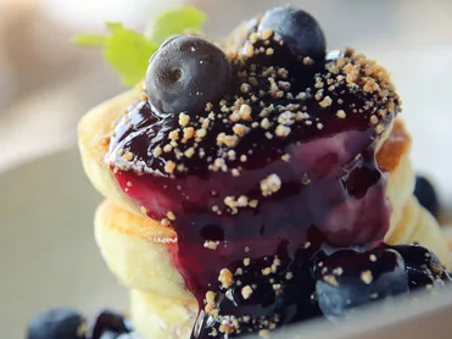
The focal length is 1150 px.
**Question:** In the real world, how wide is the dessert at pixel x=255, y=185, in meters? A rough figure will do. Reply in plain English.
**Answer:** The width of the dessert at pixel x=255, y=185 is 0.06 metres.

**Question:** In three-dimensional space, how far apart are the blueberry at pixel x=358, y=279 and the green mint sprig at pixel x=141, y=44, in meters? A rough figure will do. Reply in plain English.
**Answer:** Taking depth into account, the blueberry at pixel x=358, y=279 and the green mint sprig at pixel x=141, y=44 are 0.08 metres apart.

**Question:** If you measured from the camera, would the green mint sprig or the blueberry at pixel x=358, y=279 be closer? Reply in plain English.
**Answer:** Of the green mint sprig and the blueberry at pixel x=358, y=279, the camera is closer to the blueberry.

